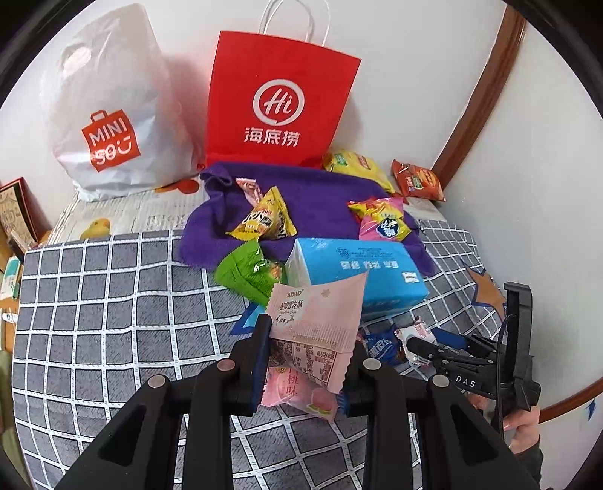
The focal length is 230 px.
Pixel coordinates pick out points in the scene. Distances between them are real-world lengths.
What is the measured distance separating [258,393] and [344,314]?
4.2cm

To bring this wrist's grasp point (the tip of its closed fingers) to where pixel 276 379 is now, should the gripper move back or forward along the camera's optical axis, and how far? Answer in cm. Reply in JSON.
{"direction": "forward", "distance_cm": 5.5}

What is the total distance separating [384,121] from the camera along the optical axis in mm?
477

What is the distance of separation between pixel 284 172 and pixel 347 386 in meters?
0.396

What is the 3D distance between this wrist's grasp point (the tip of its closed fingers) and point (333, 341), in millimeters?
52

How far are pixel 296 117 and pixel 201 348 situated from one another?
36.5 cm

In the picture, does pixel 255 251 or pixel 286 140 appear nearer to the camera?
pixel 255 251

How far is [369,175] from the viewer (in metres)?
0.479

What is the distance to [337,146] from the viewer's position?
0.512 m

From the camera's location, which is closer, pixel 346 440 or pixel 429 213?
pixel 346 440

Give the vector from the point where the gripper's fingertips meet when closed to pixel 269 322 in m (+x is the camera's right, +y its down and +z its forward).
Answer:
(-0.012, -0.006, -0.023)

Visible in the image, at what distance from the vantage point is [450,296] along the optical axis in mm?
332

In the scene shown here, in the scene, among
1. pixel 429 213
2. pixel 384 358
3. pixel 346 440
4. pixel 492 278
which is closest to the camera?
pixel 346 440

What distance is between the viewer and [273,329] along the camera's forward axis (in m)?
0.104

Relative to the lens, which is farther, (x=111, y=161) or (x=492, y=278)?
(x=492, y=278)

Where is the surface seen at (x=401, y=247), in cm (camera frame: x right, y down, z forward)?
(13.9, -1.9, 28.6)

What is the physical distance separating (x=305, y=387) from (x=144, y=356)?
15.4 centimetres

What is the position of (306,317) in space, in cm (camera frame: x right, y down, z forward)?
(0.4, 2.4, 9.9)

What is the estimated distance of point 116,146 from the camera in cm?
23.4

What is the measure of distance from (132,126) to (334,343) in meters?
0.359

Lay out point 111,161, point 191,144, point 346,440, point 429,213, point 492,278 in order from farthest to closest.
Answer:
point 429,213
point 492,278
point 191,144
point 111,161
point 346,440

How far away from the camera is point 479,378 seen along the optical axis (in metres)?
0.139

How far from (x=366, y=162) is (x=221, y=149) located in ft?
1.106

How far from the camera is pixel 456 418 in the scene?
0.146 feet

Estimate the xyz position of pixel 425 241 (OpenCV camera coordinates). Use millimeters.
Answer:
(259, -40, 413)

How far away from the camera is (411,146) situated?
55.2 centimetres

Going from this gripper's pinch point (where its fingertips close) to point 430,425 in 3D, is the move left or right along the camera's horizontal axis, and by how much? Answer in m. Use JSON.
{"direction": "right", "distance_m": 0.040}
